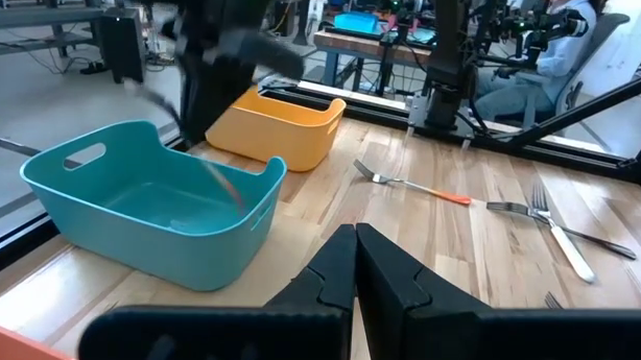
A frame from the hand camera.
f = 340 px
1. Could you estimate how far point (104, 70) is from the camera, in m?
I'd say 3.40 m.
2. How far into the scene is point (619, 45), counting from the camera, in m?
That's 3.50 m.
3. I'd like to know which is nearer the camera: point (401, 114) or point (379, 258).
Pretty sure it's point (379, 258).
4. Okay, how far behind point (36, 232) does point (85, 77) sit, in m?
2.86 m more distance.
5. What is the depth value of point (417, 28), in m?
Approximately 1.67 m.
